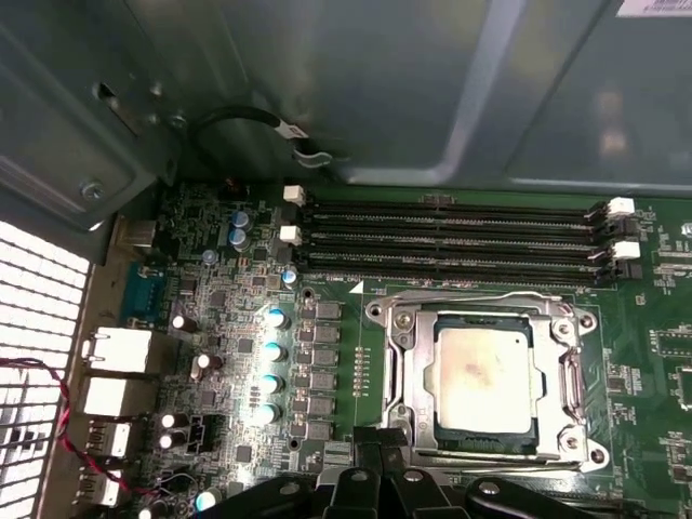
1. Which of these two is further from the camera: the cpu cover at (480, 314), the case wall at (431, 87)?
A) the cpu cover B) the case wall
A
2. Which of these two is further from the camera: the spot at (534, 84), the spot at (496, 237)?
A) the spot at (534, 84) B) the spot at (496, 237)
B
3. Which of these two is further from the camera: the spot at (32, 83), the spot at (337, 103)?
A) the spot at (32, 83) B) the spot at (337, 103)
B
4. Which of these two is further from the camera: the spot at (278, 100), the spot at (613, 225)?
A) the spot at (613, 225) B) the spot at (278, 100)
A
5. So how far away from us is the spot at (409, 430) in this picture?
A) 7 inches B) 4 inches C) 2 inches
A
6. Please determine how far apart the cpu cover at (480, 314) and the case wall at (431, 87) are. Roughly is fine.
4 inches.
